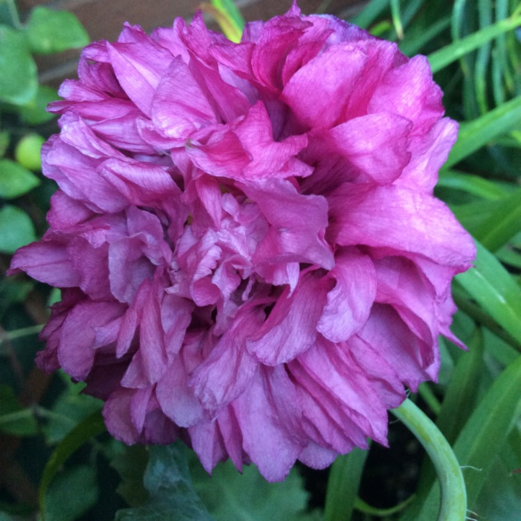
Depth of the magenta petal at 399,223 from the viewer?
~6.0 in
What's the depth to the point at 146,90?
~6.4 in
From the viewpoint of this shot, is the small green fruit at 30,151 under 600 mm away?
Yes
